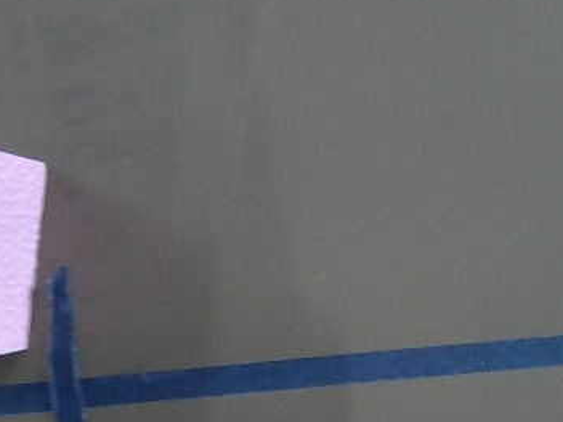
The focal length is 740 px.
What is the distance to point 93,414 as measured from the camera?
241mm

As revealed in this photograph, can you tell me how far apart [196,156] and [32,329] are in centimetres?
7.6

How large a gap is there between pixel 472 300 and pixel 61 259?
0.132 metres

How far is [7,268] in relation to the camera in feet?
0.743

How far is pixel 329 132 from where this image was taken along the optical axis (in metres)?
0.239

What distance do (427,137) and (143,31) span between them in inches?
3.79

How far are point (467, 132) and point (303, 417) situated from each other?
0.105m

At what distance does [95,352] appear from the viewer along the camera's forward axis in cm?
24.3

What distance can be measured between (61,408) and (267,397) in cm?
6.6

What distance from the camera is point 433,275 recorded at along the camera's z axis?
0.764ft

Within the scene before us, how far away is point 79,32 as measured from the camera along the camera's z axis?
9.82 inches

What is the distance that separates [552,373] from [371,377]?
5.8 cm

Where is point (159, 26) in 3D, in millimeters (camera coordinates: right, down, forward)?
(-38, -58, 247)

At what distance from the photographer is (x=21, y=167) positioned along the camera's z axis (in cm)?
23.0

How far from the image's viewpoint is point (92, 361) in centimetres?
24.2

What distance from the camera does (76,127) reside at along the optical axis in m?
0.248

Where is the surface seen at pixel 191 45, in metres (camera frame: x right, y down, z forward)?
(-0.028, -0.052, 0.245)

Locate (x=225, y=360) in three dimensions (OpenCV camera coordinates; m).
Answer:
(-0.018, 0.048, 0.238)
